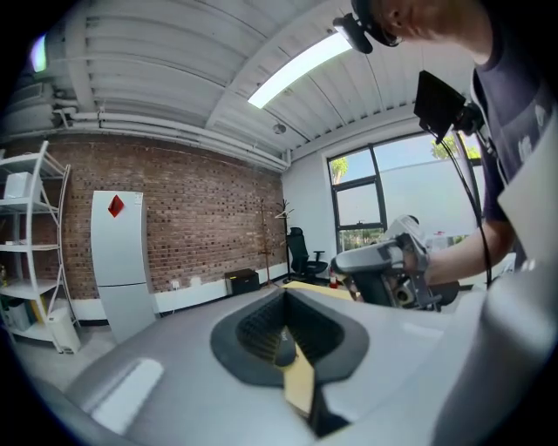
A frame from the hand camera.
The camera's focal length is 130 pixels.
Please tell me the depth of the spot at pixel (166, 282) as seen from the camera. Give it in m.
Around 1.314 m.
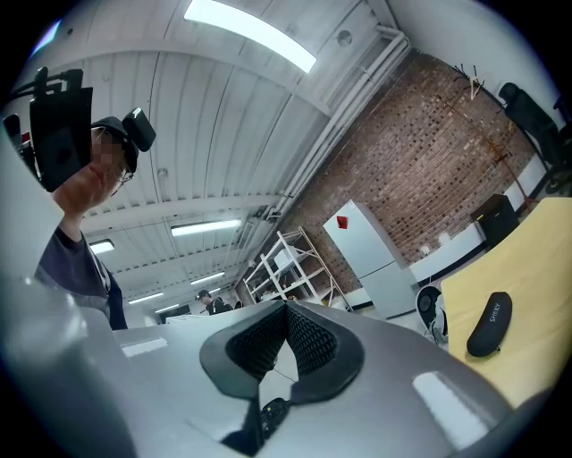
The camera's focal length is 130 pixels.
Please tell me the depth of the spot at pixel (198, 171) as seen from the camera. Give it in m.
Around 1.499 m.
